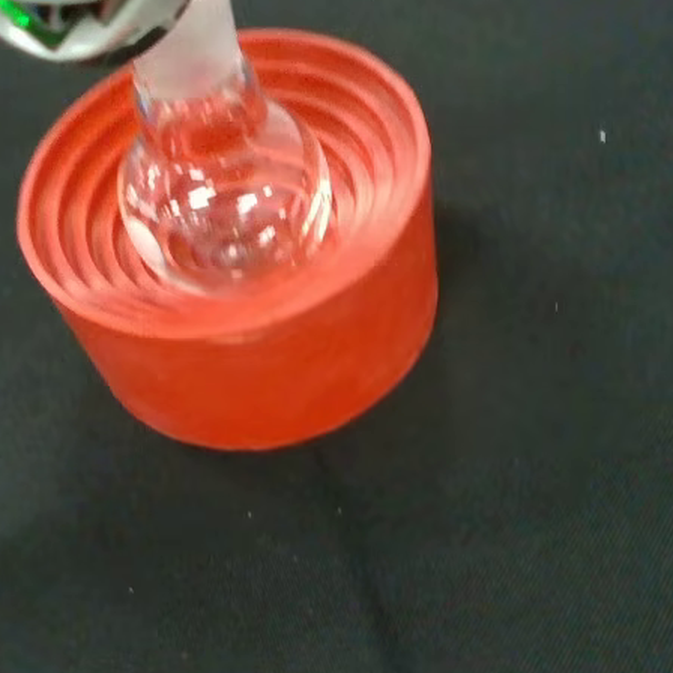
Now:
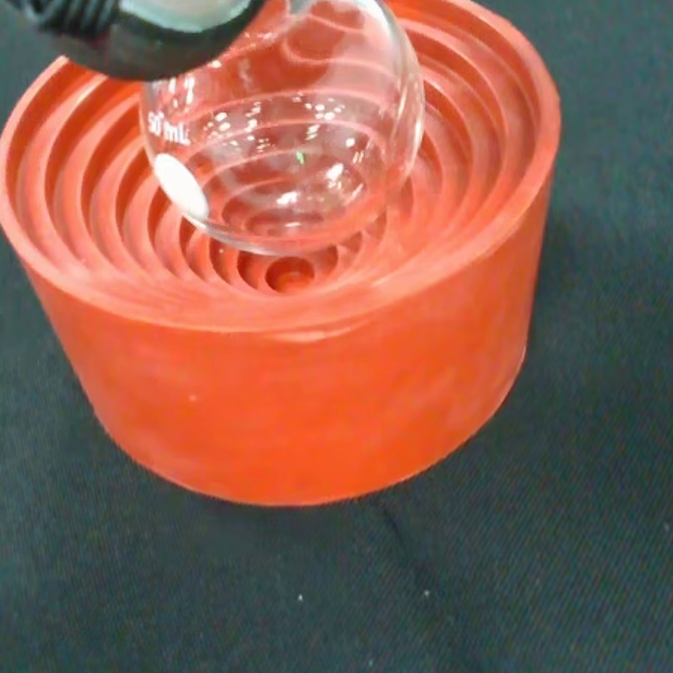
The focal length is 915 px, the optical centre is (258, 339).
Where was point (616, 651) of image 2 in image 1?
[467, 550]
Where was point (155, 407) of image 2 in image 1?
[140, 379]
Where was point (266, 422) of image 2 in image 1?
[217, 390]
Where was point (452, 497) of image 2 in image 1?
[364, 441]
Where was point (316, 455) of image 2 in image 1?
[257, 412]
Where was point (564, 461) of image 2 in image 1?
[449, 413]
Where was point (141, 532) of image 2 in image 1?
[138, 467]
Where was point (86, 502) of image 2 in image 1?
[98, 445]
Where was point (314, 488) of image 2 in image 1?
[261, 435]
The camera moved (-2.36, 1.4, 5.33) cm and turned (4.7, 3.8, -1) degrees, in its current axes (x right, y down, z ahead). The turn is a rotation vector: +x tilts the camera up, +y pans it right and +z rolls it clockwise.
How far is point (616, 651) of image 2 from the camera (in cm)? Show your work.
In image 1: (467, 550)
Lens distortion: small
Corrected for the turn = (467, 550) rotated by (-4.7, -3.8, 1) degrees = (404, 631)
Disparity in x = 404 − 616 = -212 px
Pixels from centre = 404 − 258 = 146 px
Depth = (focal length × move right − pixels from centre × move ahead) / disparity = (915 × (-2.36) − 146 × 5.33) / (-212) = (-2159.4 − 778.18) / (-212) = -2937.58 / (-212) = 13.9 cm
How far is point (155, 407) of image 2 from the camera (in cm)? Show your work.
In image 1: (140, 379)
Lens distortion: small
Corrected for the turn = (140, 379) rotated by (-4.7, -3.8, 1) degrees = (75, 453)
Disparity in x = 75 − 155 = -80 px
Pixels from centre = 75 − 258 = -183 px
Depth = (focal length × move right − pixels from centre × move ahead) / disparity = (915 × (-2.36) − (-183) × 5.33) / (-80) = (-2159.4 − (-975.39)) / (-80) = -1184.01 / (-80) = 14.8 cm
